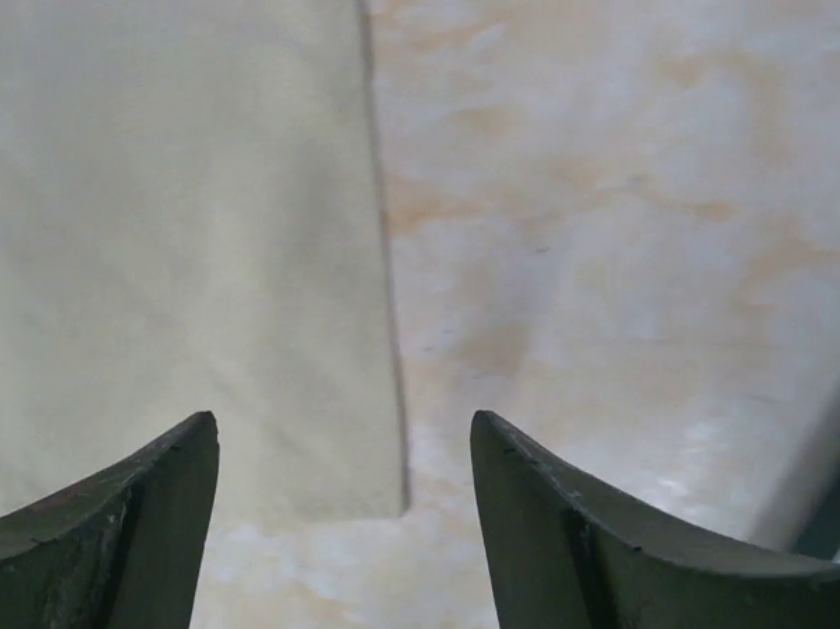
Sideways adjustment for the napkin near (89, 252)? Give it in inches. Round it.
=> The side offset from the fingertips to the napkin near (89, 252) works out to 6 inches left.
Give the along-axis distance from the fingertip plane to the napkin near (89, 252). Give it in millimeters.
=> Moving straight along its axis, the tool tip reaches the level of the napkin near (89, 252) after 172 millimeters.
